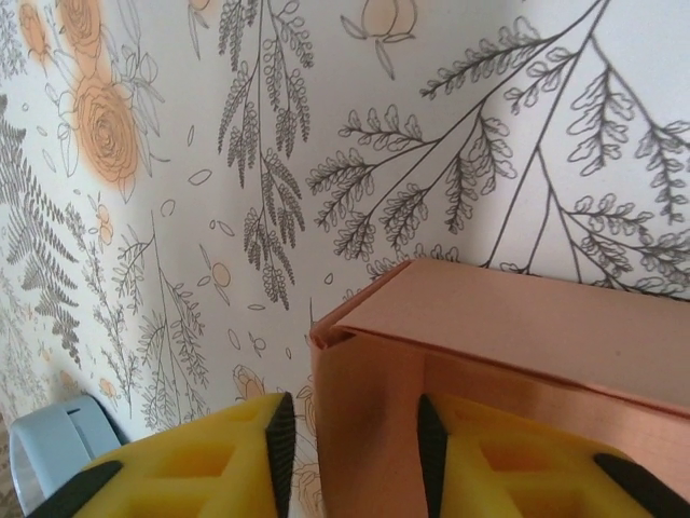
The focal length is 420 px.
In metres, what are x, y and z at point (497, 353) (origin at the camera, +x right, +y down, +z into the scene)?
(0.021, 0.013, 0.060)

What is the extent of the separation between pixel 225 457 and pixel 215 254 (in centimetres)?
9.2

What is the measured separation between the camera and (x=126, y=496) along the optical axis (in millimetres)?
55

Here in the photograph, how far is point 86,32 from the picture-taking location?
15.4 cm

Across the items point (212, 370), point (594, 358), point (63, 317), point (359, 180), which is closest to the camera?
point (594, 358)

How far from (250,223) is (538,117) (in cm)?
8.9

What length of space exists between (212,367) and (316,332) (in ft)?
0.392

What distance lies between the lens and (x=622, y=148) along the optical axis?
7.6 cm

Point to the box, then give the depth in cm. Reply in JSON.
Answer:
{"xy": [518, 325], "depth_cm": 6.8}

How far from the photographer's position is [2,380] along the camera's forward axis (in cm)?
37.1

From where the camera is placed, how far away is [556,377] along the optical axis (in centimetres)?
5.5

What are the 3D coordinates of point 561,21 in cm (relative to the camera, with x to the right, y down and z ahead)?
(3.8, -4.3, 7.5)

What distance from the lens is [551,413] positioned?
94 mm

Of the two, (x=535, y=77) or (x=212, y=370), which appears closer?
(x=535, y=77)

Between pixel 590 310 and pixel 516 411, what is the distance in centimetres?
3.7

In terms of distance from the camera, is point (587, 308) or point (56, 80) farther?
point (56, 80)

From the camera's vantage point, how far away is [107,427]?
0.244 metres

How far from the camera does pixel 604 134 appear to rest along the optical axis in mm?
77
